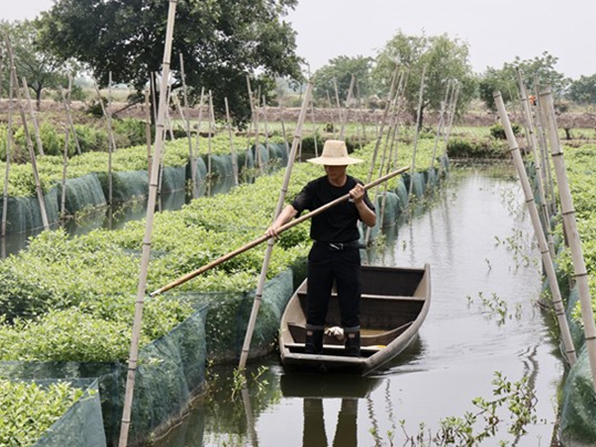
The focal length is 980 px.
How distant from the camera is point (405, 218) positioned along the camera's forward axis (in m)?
22.4

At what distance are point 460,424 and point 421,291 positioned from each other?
3825 mm

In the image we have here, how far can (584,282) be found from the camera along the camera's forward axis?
561 cm

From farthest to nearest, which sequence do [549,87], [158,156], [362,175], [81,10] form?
[81,10]
[362,175]
[158,156]
[549,87]

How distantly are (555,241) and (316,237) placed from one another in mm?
7260

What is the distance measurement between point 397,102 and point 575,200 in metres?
4.38

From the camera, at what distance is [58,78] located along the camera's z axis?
60244 mm

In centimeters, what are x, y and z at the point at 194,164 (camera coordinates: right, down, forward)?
(-241, -137, 2277)

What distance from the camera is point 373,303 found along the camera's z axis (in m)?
11.3

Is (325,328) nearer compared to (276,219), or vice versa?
(276,219)

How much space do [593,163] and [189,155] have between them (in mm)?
10707

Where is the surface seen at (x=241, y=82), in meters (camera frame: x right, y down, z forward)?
(-2.18, -5.46, 38.07)

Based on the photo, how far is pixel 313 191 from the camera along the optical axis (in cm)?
916

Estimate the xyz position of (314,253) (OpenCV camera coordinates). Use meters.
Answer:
(0.16, 0.29, 9.40)

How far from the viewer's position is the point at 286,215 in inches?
351

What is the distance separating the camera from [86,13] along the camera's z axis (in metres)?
36.2

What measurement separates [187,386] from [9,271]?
6.32ft

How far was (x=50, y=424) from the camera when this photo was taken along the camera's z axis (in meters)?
5.72

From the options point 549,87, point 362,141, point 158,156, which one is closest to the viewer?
point 549,87

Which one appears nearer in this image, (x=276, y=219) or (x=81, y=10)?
(x=276, y=219)

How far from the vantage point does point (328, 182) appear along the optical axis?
9177mm

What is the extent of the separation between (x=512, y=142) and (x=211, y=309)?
4251 millimetres

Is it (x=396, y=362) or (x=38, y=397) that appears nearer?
(x=38, y=397)
